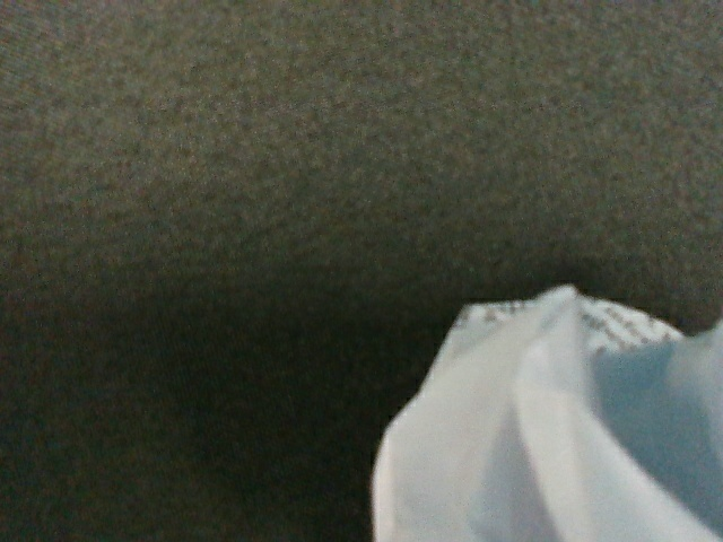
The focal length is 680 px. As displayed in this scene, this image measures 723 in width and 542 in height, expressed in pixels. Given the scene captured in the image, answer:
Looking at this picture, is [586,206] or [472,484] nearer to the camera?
[472,484]

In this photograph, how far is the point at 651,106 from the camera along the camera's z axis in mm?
86

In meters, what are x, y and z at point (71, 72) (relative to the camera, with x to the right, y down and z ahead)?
(-0.037, -0.025, 0.088)

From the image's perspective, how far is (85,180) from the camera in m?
0.09

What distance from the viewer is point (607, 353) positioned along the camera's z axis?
7.1cm

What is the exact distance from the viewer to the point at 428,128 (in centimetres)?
8.7

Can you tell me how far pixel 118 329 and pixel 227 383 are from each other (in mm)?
15

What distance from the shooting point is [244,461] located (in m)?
0.09

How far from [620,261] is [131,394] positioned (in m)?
0.06

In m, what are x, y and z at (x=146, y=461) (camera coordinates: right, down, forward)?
(-0.027, 0.024, 0.087)

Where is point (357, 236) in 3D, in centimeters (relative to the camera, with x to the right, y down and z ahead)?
(-0.1, -0.5, 8.7)

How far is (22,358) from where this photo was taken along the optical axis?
87 mm

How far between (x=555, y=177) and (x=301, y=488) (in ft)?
0.17

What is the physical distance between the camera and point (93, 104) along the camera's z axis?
87 millimetres

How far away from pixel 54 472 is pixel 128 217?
0.03 metres

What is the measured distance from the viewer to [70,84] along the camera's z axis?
0.09 meters

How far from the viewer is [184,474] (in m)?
0.09

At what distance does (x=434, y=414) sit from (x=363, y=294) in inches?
1.13

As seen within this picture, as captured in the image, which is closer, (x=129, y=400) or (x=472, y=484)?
(x=472, y=484)
